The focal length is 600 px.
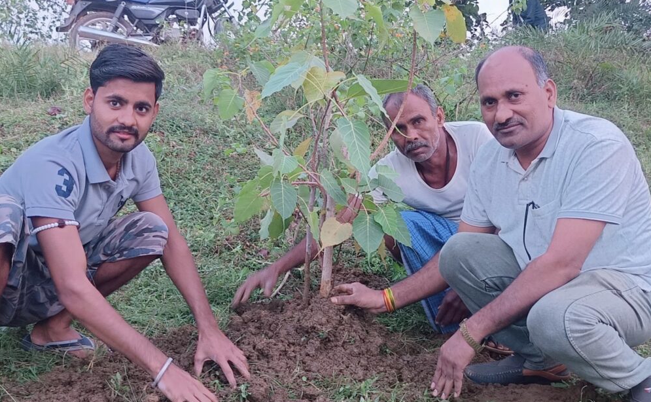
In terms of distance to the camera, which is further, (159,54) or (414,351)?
(159,54)

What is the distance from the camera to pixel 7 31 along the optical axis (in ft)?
18.2

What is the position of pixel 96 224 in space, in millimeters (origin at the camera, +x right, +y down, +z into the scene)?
(-835, 85, 2152)

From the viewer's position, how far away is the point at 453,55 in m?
4.74

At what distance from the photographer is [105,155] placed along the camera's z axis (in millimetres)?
2100

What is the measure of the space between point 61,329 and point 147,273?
0.73 m

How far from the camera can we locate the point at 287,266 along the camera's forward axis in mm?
2416

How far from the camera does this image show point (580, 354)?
172 centimetres

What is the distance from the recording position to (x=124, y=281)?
2.32m

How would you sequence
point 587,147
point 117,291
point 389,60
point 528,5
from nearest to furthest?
point 587,147
point 117,291
point 389,60
point 528,5

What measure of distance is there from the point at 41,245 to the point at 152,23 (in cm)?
628

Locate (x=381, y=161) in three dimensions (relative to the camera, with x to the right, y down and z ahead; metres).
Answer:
(0.24, -0.17, 2.55)

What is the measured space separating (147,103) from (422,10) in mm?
995

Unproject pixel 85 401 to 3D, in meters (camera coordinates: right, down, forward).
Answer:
(-0.74, 0.61, 1.82)

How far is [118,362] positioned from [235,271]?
997 mm

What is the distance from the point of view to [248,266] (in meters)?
3.08

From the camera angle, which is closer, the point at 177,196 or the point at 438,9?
the point at 438,9

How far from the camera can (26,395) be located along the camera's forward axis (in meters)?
1.91

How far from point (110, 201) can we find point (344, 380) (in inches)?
41.0

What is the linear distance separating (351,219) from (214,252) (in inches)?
53.2

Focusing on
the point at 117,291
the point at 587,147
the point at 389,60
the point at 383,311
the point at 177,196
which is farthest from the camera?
the point at 389,60

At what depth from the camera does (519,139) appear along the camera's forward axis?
1.97m
